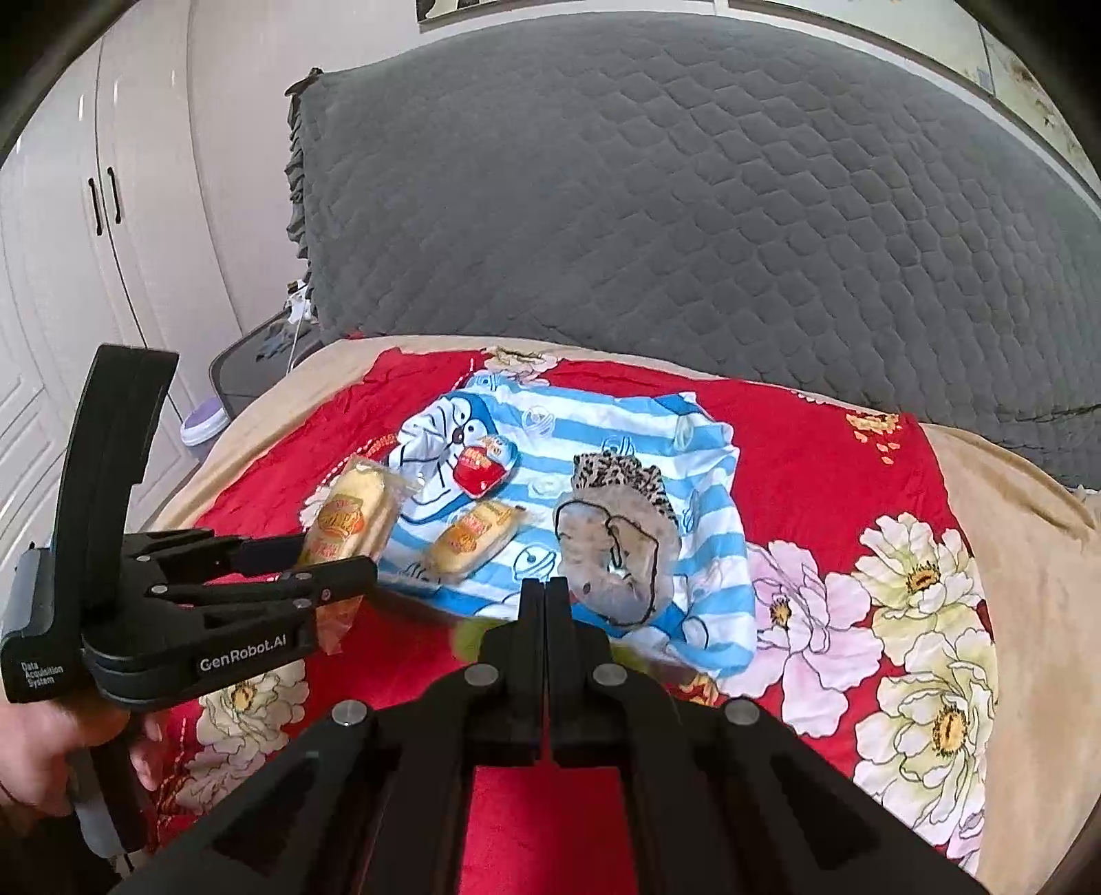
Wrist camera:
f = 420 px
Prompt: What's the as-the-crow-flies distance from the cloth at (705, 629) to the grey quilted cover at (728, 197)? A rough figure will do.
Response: The vector from the cloth at (705, 629) to the grey quilted cover at (728, 197) has a length of 0.54 metres.

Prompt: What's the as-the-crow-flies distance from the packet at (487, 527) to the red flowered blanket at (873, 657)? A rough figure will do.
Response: The vector from the packet at (487, 527) to the red flowered blanket at (873, 657) has a length of 0.33 metres.

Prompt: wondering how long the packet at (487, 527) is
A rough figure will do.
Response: The estimate for the length of the packet at (487, 527) is 0.09 metres.

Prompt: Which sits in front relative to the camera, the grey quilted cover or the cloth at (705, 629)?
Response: Of the grey quilted cover and the cloth at (705, 629), nearest the camera position is the cloth.

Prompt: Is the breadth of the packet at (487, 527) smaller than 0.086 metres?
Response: Yes

